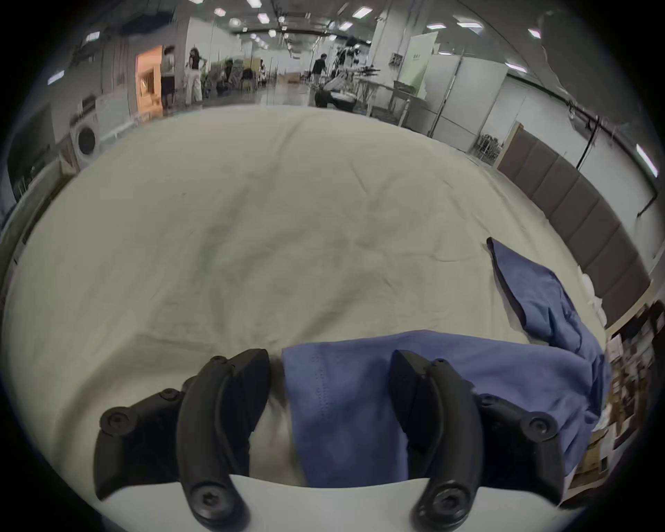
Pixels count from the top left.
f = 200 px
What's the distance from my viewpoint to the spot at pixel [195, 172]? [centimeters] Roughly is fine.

18 centimeters

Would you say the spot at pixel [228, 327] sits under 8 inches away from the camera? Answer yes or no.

yes

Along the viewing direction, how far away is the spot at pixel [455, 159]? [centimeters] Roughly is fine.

43 centimeters

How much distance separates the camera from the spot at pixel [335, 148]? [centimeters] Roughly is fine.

27 centimeters

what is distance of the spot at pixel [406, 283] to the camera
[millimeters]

133 millimeters

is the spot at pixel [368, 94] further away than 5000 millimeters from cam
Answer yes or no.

no

